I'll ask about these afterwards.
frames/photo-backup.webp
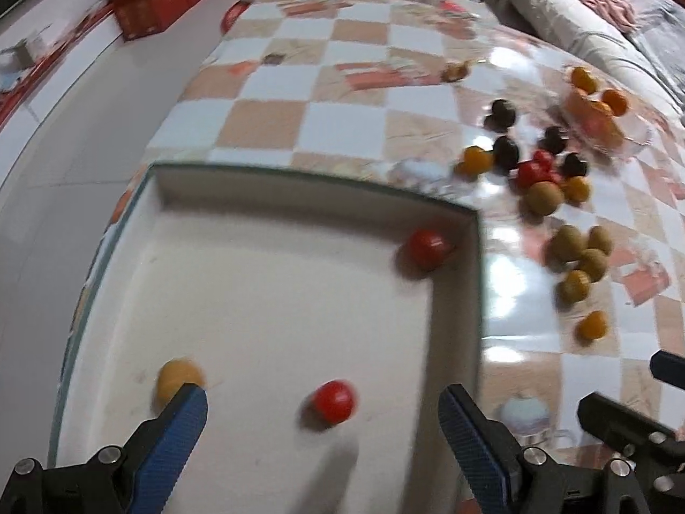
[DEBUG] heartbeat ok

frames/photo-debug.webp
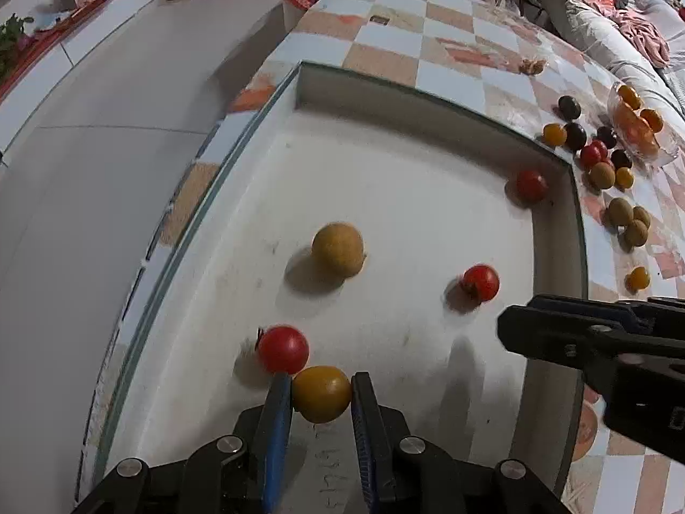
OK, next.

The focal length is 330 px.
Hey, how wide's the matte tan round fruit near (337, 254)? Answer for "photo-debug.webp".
1.0 inches
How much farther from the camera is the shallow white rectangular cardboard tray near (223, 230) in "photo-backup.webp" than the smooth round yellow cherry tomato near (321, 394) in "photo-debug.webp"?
3.6 inches
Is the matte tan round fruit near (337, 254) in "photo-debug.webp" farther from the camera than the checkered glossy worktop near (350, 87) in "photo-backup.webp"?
no
